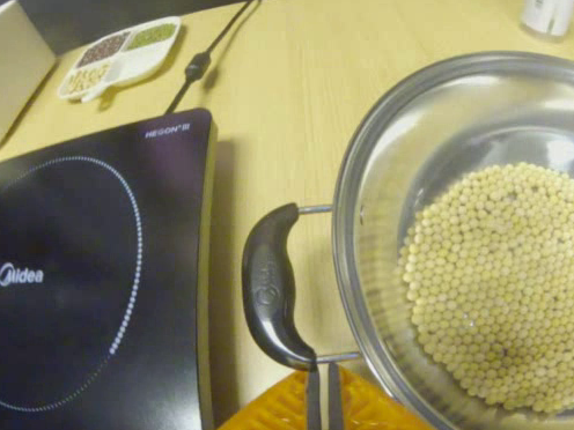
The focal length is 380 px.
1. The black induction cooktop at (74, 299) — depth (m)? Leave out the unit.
0.188
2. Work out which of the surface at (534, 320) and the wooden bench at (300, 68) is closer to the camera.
surface at (534, 320)
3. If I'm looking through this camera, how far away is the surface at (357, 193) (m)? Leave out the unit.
0.179
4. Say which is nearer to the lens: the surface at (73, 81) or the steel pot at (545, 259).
steel pot at (545, 259)
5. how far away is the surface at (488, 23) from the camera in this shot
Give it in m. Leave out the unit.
0.354
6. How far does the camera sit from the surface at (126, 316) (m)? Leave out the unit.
0.179
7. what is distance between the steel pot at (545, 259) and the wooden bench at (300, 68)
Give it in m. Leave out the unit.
0.298
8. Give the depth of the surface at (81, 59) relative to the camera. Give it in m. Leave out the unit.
0.424
